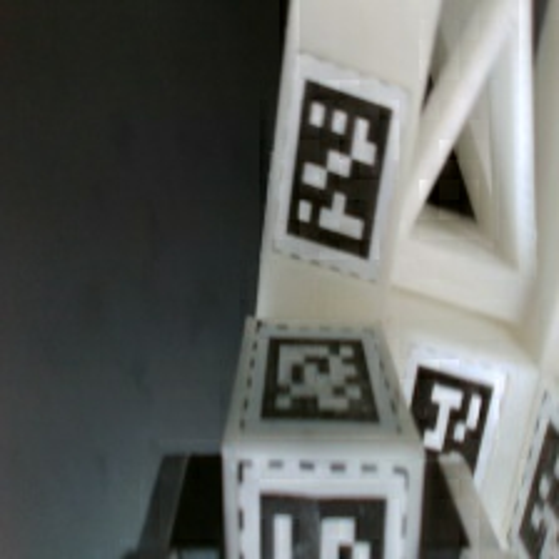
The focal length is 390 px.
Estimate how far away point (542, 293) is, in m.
0.10
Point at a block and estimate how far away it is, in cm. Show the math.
Location: (323, 452)
Opposite edges: (225, 439), (418, 439)
Size in the image = 418 − 225 = 193 px
True size ≈ 3.1 cm
Distance from the camera = focal length × true size / size in the image = 390 × 3.1 / 193 = 6.3 cm
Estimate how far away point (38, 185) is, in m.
0.19
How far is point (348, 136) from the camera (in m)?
0.09
